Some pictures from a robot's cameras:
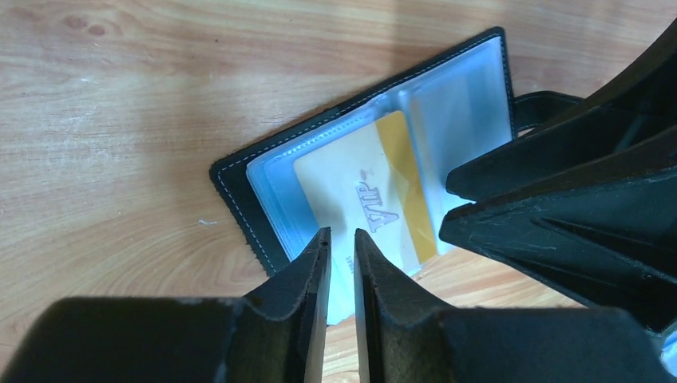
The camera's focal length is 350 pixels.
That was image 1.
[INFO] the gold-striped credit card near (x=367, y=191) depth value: 15.8 cm
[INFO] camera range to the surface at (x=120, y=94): 11.4 cm
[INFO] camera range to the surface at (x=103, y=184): 12.0 cm
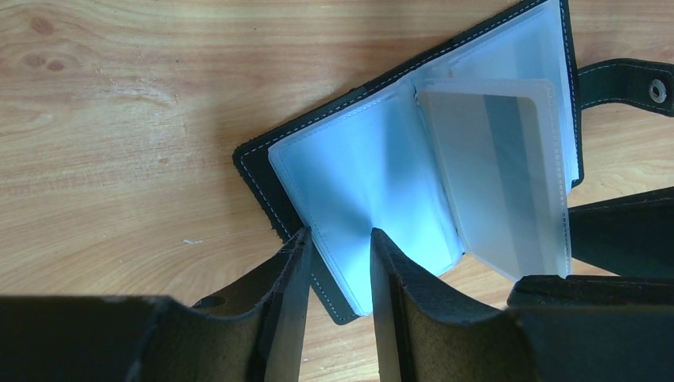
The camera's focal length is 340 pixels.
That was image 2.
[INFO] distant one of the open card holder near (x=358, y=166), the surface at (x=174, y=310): the open card holder near (x=358, y=166)
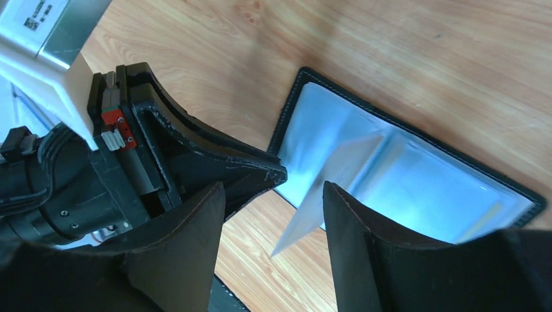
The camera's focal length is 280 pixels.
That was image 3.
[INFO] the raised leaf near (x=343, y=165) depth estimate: 18.4 cm
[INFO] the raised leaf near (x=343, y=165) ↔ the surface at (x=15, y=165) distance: 17.5 cm
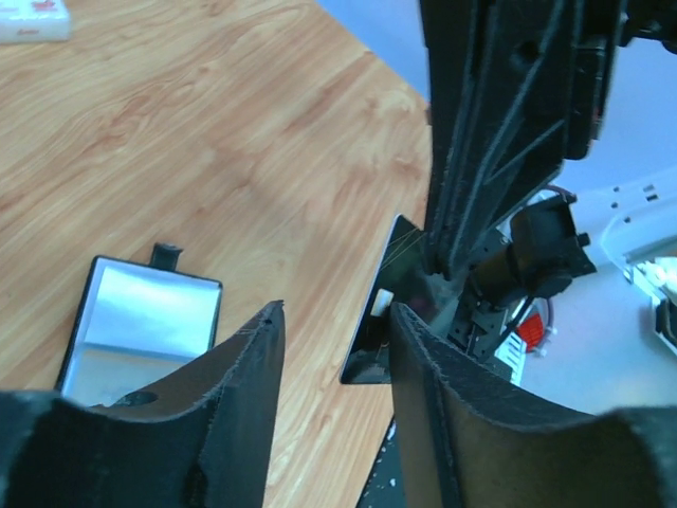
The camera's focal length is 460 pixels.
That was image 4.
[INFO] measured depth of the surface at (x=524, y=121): 18.2 cm
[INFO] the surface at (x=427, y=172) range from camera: 62.4 cm
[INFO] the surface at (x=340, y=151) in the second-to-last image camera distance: 18.2 cm
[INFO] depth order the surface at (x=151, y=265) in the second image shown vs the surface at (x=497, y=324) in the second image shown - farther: the surface at (x=151, y=265) in the second image shown
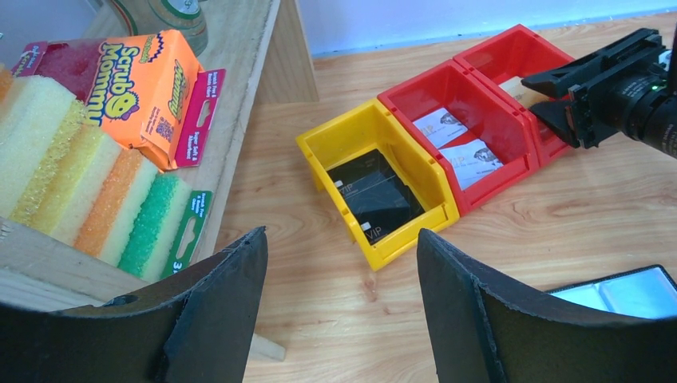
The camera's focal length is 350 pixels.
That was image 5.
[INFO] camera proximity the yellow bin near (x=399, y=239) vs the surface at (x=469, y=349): the surface at (x=469, y=349)
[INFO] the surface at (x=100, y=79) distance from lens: 23.5 cm
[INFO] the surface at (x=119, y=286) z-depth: 14.4 cm
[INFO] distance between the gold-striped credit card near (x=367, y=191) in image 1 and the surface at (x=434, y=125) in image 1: 4.6 cm
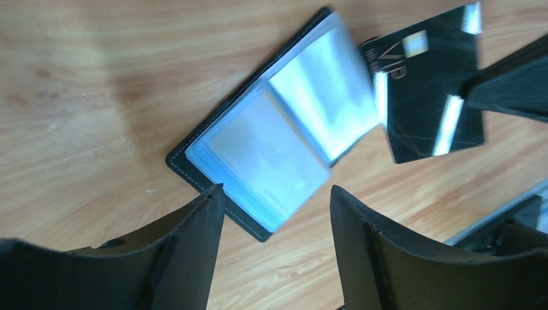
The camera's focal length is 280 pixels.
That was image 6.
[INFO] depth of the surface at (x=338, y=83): 20.8 cm
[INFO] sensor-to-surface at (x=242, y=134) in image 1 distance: 13.5 cm
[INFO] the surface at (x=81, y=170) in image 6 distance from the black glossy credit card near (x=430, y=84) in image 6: 20.7 cm
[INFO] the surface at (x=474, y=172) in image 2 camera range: 13.2 cm
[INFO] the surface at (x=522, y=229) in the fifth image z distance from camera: 41.1 cm
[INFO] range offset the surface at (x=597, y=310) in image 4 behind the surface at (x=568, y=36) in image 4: 49.3 cm
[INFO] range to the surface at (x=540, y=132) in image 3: 13.6 cm
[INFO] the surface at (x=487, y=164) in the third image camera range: 15.2 cm
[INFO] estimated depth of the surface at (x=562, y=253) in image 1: 12.5 cm
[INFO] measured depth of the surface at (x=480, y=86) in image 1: 17.2 cm
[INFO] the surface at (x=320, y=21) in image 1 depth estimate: 13.5 cm
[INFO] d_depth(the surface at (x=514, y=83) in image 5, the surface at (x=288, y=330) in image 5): 12.0 cm
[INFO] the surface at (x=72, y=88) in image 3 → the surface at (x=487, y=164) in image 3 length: 20.3 cm
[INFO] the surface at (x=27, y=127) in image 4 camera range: 38.1 cm
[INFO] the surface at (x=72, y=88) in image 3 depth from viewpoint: 10.8 cm
